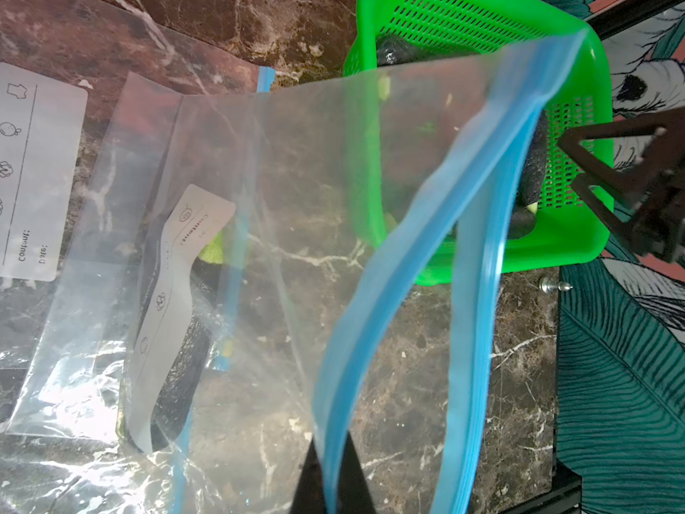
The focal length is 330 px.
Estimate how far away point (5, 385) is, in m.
0.235
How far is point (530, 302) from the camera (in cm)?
51.0
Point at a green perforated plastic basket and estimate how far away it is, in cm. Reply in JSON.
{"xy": [456, 10], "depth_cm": 32.5}
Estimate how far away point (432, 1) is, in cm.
31.1
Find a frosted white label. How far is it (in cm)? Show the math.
Position in the image: (36, 108)
Edges: (6, 276), (42, 75)
Size in the image = sqrt((42 - 6)^2 + (276 - 75)^2) = 204 px
Actual size: about 13.9 cm
Distance = focal length * actual size / size in the image = 330 * 13.9 / 204 = 22.5 cm
